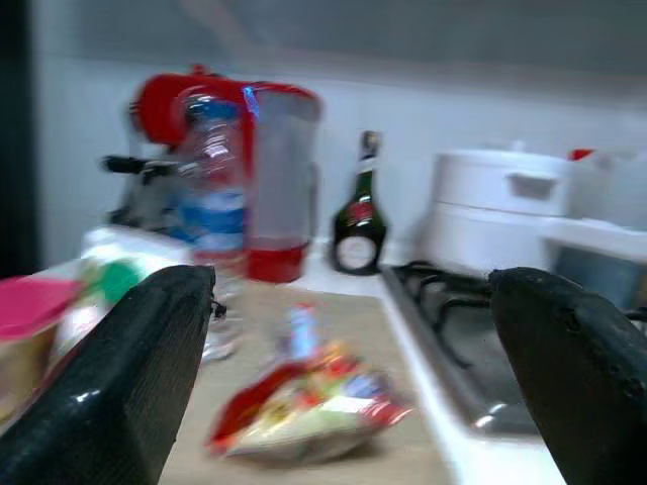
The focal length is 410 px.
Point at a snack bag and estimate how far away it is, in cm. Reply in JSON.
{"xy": [307, 405], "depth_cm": 20.4}
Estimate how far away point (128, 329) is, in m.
0.066
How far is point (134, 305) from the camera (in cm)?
7.2
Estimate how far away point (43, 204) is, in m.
0.818
